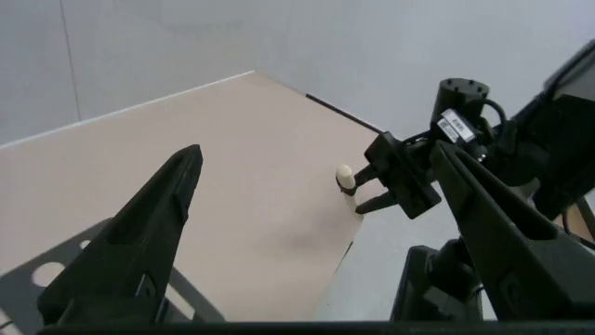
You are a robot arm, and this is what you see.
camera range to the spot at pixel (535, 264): 0.074 m
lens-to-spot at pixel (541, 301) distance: 0.072 m
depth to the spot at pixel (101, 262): 0.073 m
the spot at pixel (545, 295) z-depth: 0.071 m
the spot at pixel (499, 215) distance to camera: 0.087 m
